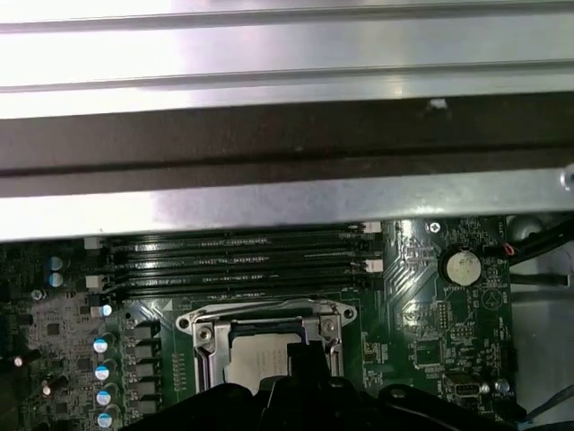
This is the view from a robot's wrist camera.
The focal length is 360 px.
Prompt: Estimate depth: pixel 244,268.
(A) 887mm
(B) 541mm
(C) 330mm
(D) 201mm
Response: D

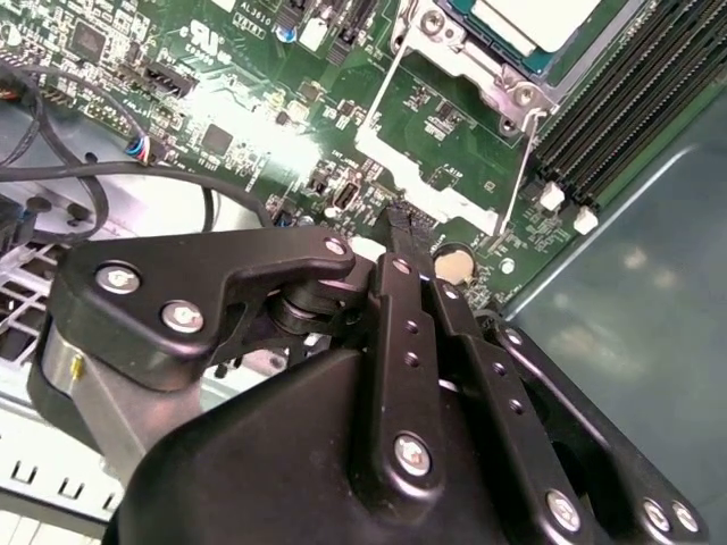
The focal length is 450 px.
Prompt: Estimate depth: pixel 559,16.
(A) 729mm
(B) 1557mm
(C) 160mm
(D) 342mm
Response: C

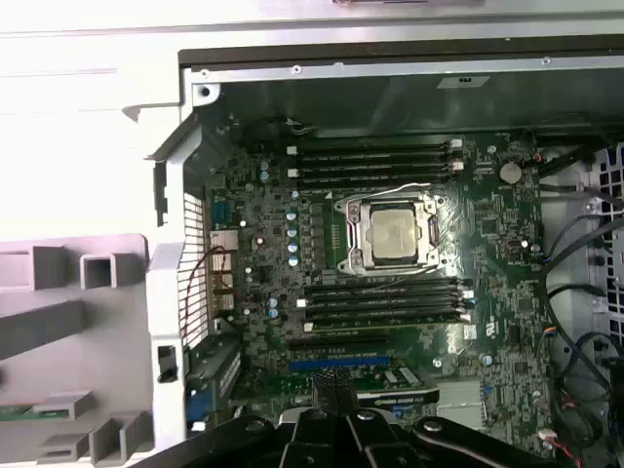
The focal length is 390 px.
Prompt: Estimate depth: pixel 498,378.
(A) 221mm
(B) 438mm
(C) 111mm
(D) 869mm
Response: A

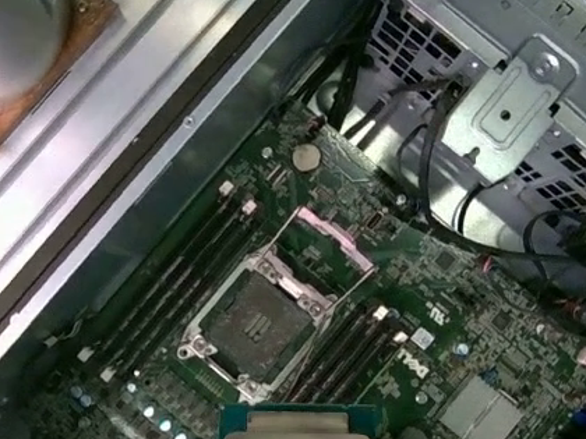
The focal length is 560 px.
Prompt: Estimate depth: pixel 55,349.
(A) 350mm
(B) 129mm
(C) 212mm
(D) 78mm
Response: A

